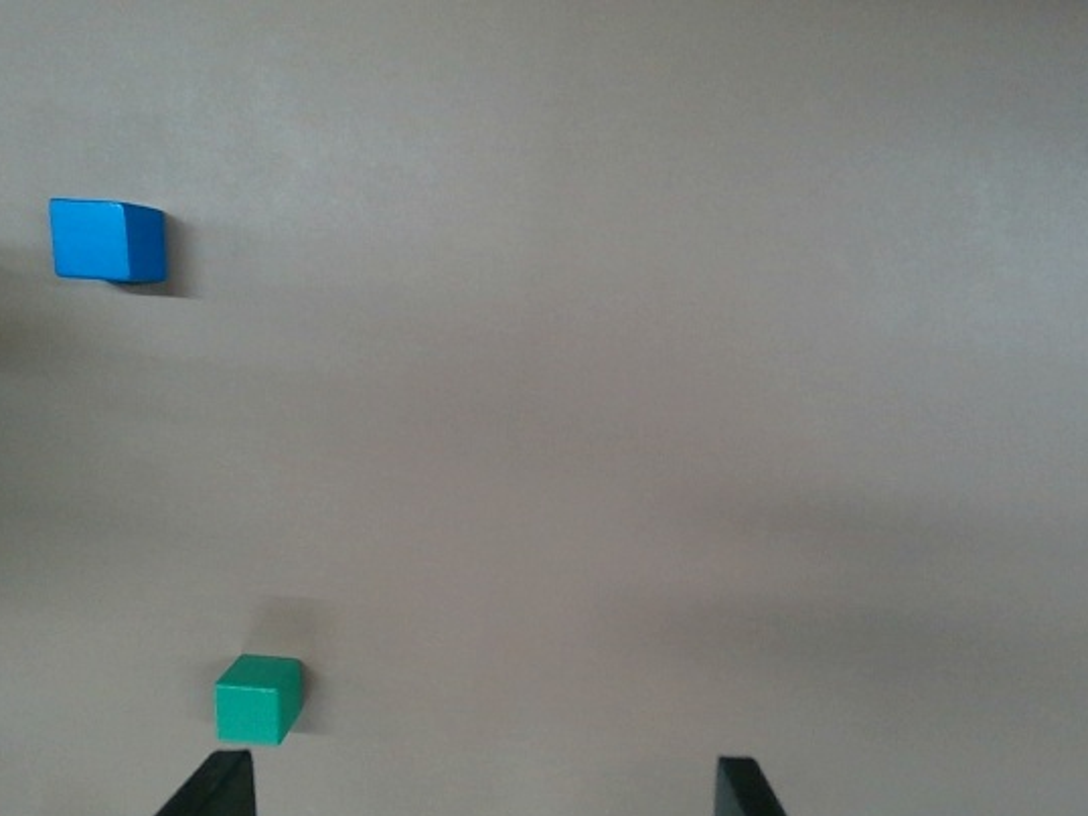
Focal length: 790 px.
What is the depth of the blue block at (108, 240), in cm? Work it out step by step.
Real span ≈ 4.9 cm
Opposite edges: (108, 201), (108, 280)
Span in pixels = 280 - 201 = 79 px
Distance from the camera = focal length × real span / span in pixels = 790 × 4.9 / 79 = 49.0 cm
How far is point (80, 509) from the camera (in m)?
0.603
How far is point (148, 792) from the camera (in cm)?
66.7
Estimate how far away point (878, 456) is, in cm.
57.8
